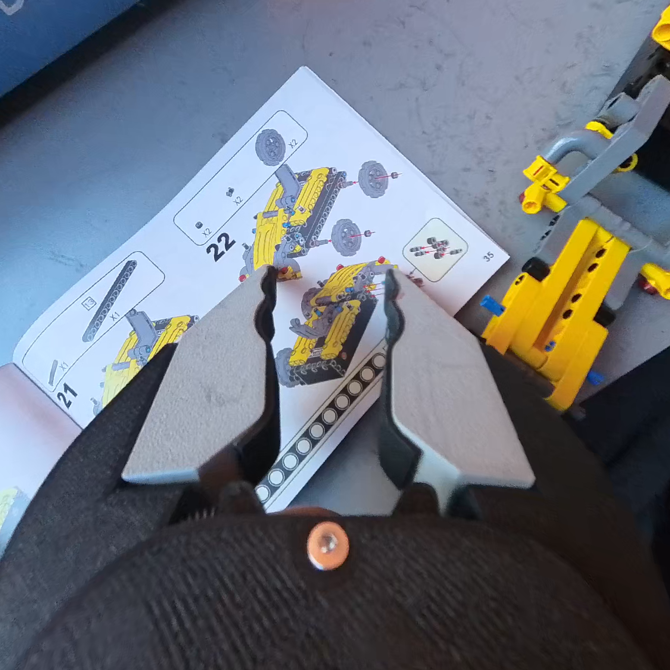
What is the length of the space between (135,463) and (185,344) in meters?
0.034

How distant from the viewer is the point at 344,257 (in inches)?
6.00

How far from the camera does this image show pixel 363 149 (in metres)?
0.150

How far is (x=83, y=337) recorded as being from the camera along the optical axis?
0.483 ft

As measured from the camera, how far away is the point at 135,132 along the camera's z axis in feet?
0.483

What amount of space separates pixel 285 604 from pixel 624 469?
276 millimetres

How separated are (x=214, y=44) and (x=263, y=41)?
22 mm

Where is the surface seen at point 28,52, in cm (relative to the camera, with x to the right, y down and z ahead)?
(-12.2, -11.2, 12.6)

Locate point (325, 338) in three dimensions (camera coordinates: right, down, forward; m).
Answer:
(-0.004, 0.000, 0.154)

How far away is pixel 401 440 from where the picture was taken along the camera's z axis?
72 millimetres

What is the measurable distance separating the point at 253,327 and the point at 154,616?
0.207 feet

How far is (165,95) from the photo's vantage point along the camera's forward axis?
0.146 m

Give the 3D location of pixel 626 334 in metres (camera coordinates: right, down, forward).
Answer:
(0.131, -0.001, 0.158)

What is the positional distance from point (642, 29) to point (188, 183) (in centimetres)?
22.1

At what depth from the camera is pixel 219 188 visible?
14.9 cm

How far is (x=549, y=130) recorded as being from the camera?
0.498 feet

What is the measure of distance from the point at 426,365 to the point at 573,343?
0.088 metres

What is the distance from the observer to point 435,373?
8.5 cm
